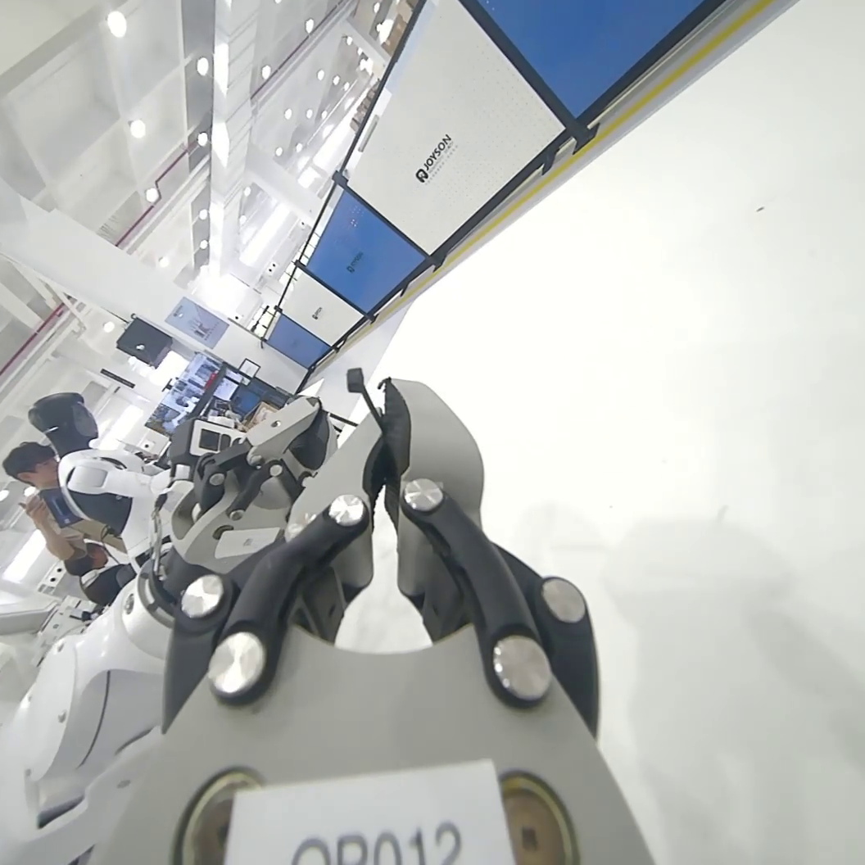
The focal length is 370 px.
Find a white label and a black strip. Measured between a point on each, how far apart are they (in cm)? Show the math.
White label: pixel (442, 815), depth: about 4.4 cm
Black strip: pixel (573, 130), depth: about 202.2 cm
Difference across the image: about 186.7 cm
Depth difference = 202.2 - 4.4 = 197.8 cm
Distance = sqrt(difference across the image^2 + depth difference^2) = sqrt(186.7^2 + 197.8^2) = 272.0 cm
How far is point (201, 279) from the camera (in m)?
5.68
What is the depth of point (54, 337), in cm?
491.5
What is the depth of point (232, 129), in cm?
514.9
